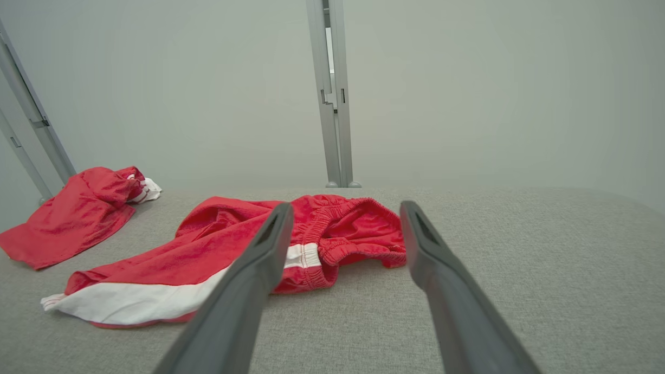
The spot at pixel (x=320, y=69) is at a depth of 67 cm.
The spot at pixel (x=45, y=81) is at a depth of 83 cm.
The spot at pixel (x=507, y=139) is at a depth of 66 cm.
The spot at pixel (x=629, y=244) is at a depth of 29 cm.
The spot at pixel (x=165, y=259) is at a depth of 27 cm.
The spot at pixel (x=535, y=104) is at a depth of 61 cm.
